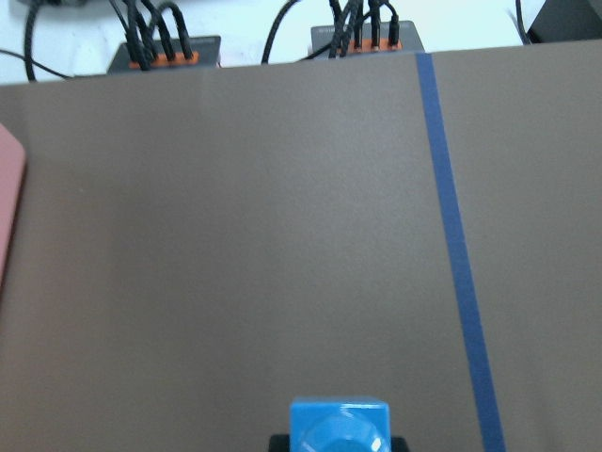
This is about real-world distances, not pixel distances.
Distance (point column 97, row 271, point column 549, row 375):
0.233 m
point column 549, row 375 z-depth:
0.208 m
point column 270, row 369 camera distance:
0.211 m
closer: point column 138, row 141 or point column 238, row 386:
point column 238, row 386
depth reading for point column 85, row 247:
0.235 m
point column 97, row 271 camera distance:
0.230 m
